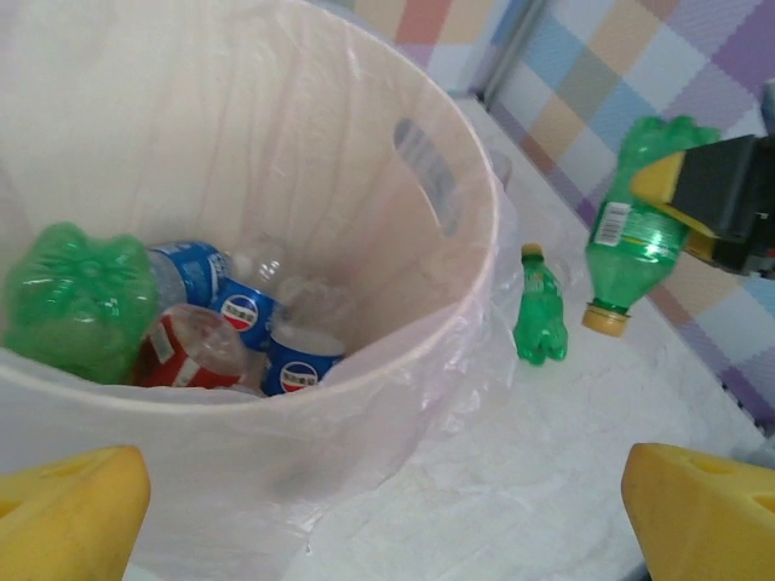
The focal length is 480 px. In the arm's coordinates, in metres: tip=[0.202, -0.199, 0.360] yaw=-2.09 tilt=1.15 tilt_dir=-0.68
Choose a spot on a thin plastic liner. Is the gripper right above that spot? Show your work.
Thin plastic liner: at (213, 121)
Where the gripper would land: (304, 547)
Offset right in the picture ~ -0.081 m
Offset up in the picture ~ 0.275 m
Picture right, in the arm's axes = (cos(yaw), sin(yaw)) = (cos(-2.09), sin(-2.09)) = (-0.496, -0.868)
Picture up, in the arm's axes = (-sin(yaw), cos(yaw)) = (0.868, -0.496)
Move = offset right * picture right + offset up * picture up = -0.081 * (-0.496, -0.868) + 0.275 * (0.868, -0.496) = (0.279, -0.066) m
Target = tip + move = (0.202, -0.199) + (0.279, -0.066) = (0.481, -0.265) m
Distance to move = sqrt(0.279**2 + (-0.066)**2) = 0.287 m
Lined up (within 0.02 m)? 0.287 >= 0.02, so no
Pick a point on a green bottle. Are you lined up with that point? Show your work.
Green bottle: at (636, 242)
Where the gripper would land: (304, 547)
Offset right in the picture ~ 0.213 m
Offset up in the picture ~ 0.199 m
Picture right, in the arm's axes = (cos(yaw), sin(yaw)) = (cos(-2.09), sin(-2.09)) = (-0.496, -0.868)
Picture up, in the arm's axes = (-sin(yaw), cos(yaw)) = (0.868, -0.496)
Move = offset right * picture right + offset up * picture up = 0.213 * (-0.496, -0.868) + 0.199 * (0.868, -0.496) = (0.067, -0.284) m
Target = tip + move = (0.202, -0.199) + (0.067, -0.284) = (0.269, -0.483) m
Distance to move = sqrt(0.067**2 + (-0.284)**2) = 0.292 m
Lined up (within 0.02 m)? 0.292 >= 0.02, so no
